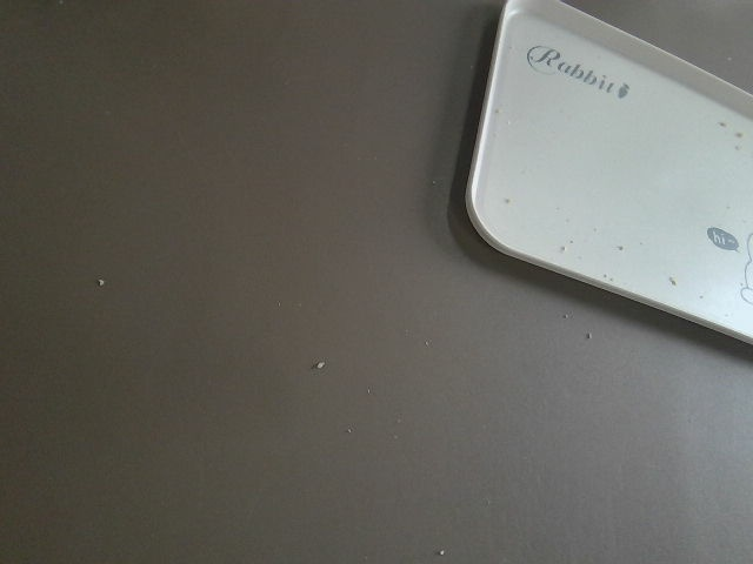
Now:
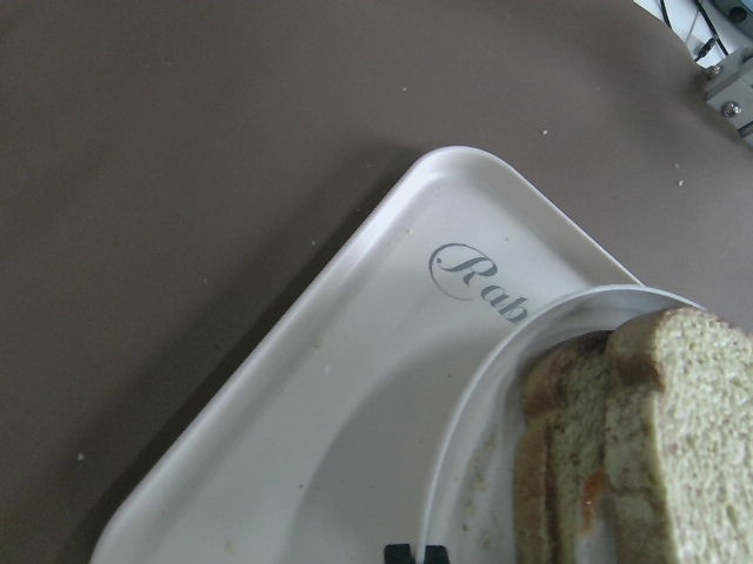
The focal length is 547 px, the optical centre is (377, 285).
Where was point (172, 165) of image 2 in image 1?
[393, 48]
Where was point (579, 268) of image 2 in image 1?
[599, 41]
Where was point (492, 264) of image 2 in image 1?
[556, 52]
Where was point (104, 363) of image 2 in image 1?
[419, 144]
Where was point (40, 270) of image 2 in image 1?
[372, 112]
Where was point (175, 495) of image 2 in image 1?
[480, 184]
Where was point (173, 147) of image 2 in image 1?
[388, 39]
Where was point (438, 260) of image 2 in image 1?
[531, 57]
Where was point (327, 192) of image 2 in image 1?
[464, 39]
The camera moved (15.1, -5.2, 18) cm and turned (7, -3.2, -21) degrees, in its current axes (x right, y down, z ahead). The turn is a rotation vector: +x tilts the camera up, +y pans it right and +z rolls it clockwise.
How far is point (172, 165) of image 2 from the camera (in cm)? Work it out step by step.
Match in image 1: (393, 48)
Lens distortion: small
Corrected for the turn = (393, 48) rotated by (-7, 3.2, 21) degrees = (491, 147)
Shift in x = 491 - 172 = 319 px
Pixels from centre = 491 - 377 = 114 px
Depth = (focal length · move right - pixels from centre · move ahead) / shift = (547 · 15.1 - 114 · 18) / 319 = (8259.7 - 2052) / 319 = 6207.7 / 319 = 19.5 cm
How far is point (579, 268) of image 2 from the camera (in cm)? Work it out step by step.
Match in image 1: (599, 41)
Lens distortion: small
Corrected for the turn = (599, 41) rotated by (-7, 3.2, 21) degrees = (687, 209)
Shift in x = 687 - 579 = 108 px
Pixels from centre = 687 - 377 = 310 px
Depth = (focal length · move right - pixels from centre · move ahead) / shift = (547 · 15.1 - 310 · 18) / 108 = (8259.7 - 5580) / 108 = 2679.7 / 108 = 24.8 cm
